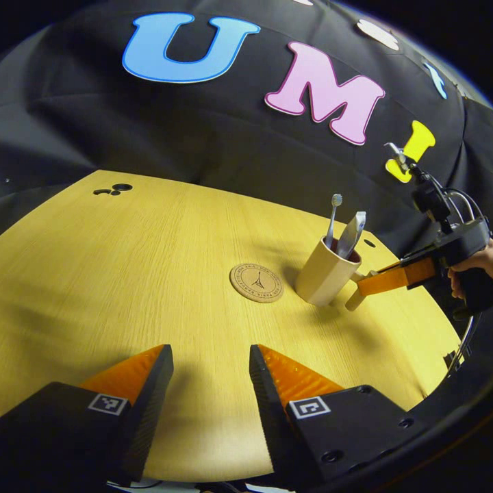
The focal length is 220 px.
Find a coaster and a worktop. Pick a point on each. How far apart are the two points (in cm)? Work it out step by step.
Coaster: at (257, 282), depth: about 33.4 cm
Worktop: at (107, 274), depth: about 27.0 cm
Offset in the image plane: about 21.2 cm
Depth offset = 33.4 - 27.0 = 6.4 cm
Total distance = sqrt(offset in the image plane^2 + depth offset^2) = sqrt(21.2^2 + 6.4^2) = 22.1 cm
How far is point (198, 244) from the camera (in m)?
0.390
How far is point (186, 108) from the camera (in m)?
0.446
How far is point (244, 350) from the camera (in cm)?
22.6
